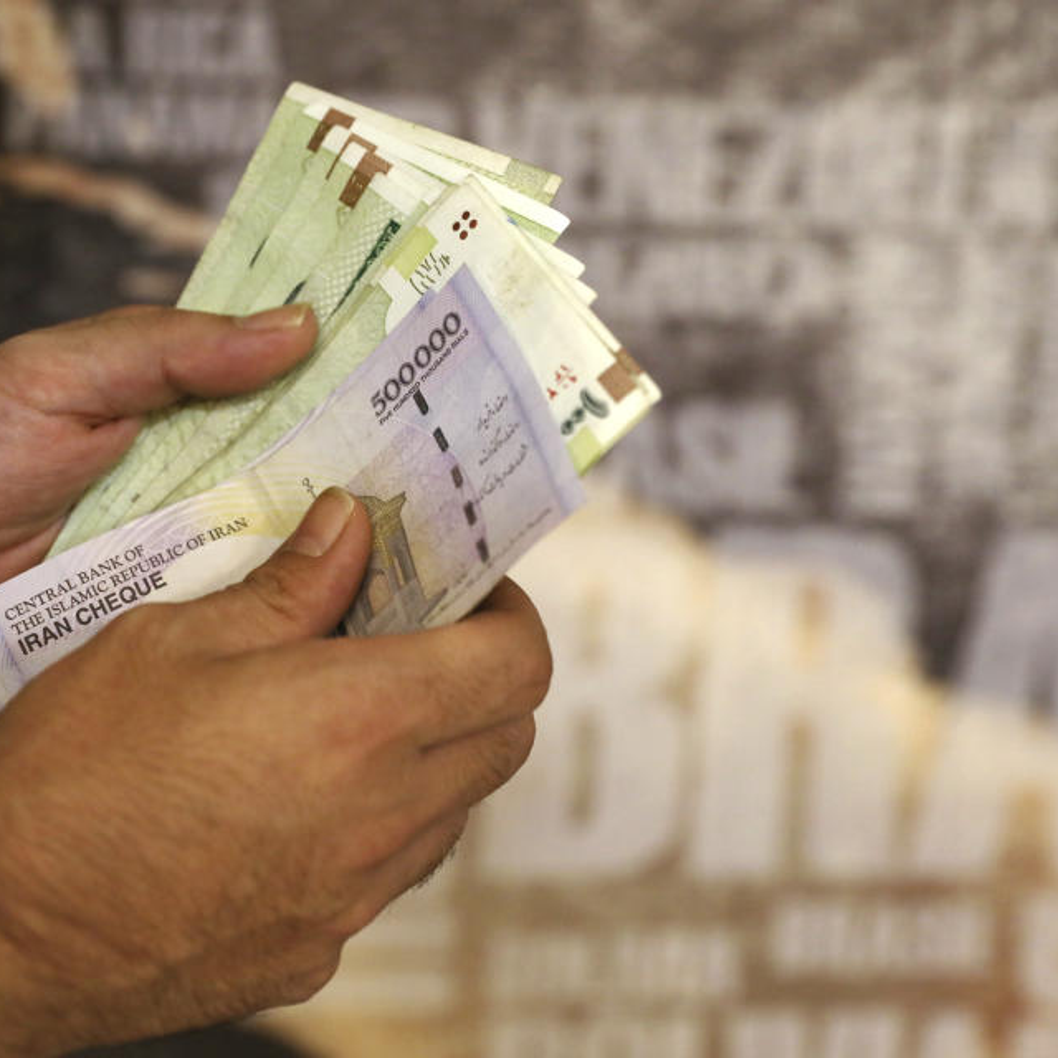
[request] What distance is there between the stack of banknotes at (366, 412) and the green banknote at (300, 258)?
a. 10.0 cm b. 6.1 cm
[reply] b.
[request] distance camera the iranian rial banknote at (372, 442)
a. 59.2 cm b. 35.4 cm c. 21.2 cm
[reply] b.
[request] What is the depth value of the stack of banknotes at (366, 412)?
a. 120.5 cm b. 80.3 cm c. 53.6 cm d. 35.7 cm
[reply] d.
